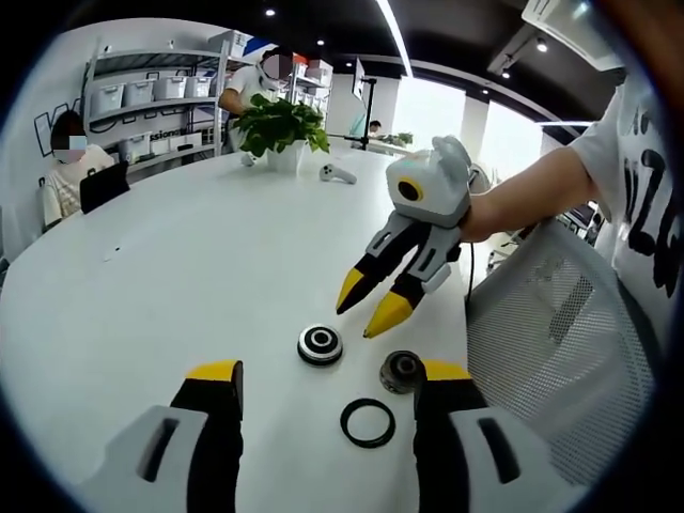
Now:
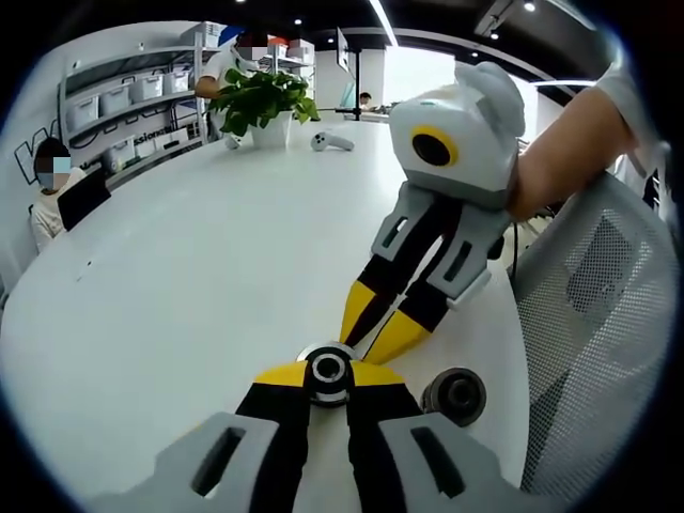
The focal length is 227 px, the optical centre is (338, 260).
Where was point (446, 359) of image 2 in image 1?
[401, 347]
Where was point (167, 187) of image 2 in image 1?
[188, 193]
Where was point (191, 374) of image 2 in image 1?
[222, 339]
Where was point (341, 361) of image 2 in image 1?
[329, 335]
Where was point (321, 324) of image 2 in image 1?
[317, 315]
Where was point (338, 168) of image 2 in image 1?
[340, 200]
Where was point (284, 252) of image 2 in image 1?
[294, 265]
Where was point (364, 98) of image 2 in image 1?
[374, 126]
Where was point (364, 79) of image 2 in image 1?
[377, 108]
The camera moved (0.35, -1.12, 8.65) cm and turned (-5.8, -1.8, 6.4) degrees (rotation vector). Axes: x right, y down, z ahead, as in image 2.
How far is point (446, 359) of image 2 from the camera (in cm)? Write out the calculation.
In image 1: (401, 347)
Lens distortion: too large to triangulate
Depth by eye ≈ 14.3 cm
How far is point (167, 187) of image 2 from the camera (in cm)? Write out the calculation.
In image 1: (188, 193)
Lens distortion: too large to triangulate
Depth by eye ≈ 43.9 cm
